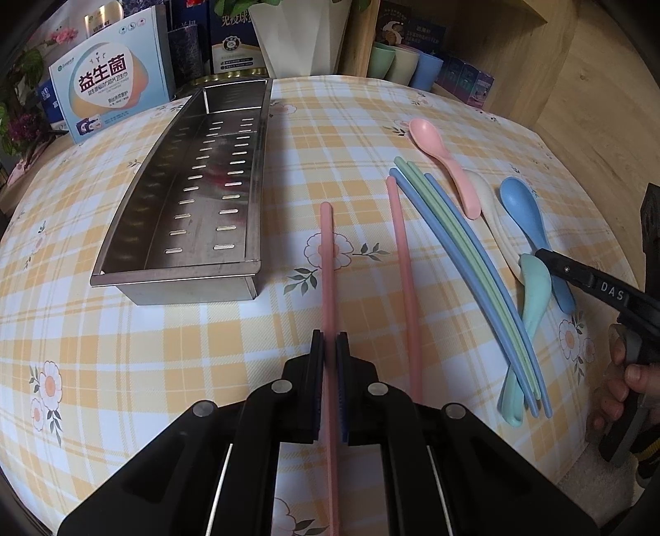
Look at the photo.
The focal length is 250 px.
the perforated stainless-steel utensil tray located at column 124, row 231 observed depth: 11.5 cm
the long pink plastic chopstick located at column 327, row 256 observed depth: 15.9 cm
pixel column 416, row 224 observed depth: 18.3 cm
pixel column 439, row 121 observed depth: 31.3 cm
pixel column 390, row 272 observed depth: 15.8 cm
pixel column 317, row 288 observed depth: 14.7 cm
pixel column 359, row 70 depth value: 32.6 cm
